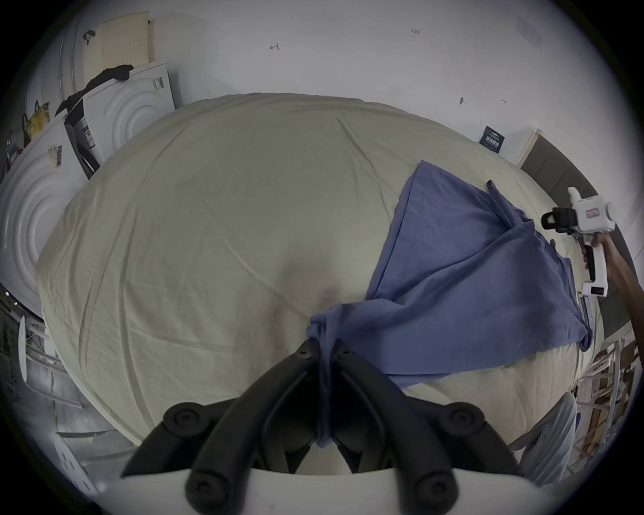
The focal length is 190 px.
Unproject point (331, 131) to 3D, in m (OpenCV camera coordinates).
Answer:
(0.019, -0.273, 0.352)

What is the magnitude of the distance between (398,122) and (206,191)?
60.1 centimetres

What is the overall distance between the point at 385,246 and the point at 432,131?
0.62m

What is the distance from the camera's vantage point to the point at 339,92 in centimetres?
71.6

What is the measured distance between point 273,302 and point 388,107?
93.2cm

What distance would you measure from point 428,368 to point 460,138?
890 mm

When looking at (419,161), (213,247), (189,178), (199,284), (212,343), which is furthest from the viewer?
(419,161)

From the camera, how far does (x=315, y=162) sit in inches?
10.70

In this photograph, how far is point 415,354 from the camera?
129 mm

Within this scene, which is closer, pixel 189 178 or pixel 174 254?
pixel 174 254

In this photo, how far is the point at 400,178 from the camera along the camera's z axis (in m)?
0.27

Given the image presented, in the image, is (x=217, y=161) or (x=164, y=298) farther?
(x=217, y=161)

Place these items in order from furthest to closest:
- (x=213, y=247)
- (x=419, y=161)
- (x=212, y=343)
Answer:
(x=419, y=161) → (x=213, y=247) → (x=212, y=343)

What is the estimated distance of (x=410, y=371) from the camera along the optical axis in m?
0.12

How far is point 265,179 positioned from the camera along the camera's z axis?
0.24 meters

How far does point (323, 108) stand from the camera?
47.6 centimetres

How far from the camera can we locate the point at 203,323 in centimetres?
13.5

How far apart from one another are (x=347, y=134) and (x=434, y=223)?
0.27 m

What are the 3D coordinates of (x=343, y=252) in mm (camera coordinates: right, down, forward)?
(21, -5, 185)

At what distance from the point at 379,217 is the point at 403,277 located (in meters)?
0.08

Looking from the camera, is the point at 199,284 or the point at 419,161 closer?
the point at 199,284

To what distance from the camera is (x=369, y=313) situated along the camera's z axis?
0.14 m

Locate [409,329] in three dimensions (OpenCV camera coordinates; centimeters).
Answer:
(7.1, 5.8, 13.9)
